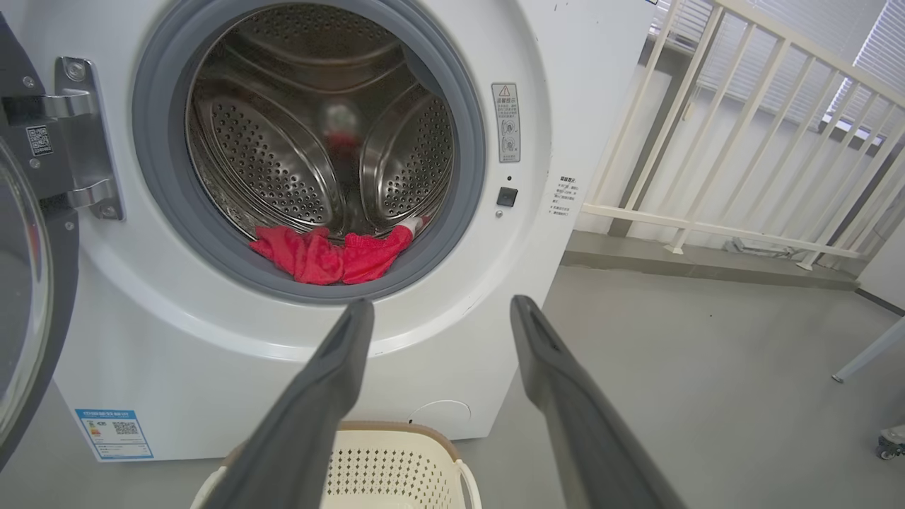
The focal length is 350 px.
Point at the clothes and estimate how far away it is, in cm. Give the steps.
Location: (332, 254)
Edges: (263, 256), (400, 253)
Apparent span = sqrt((400 - 263)**2 + (256 - 253)**2) = 137 px
Real span ~ 16.7 cm
Distance = focal length * real span / apparent span = 350 * 16.7 / 137 = 42.7 cm
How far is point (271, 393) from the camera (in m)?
0.450
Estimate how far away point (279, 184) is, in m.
0.691
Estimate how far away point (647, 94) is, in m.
1.432
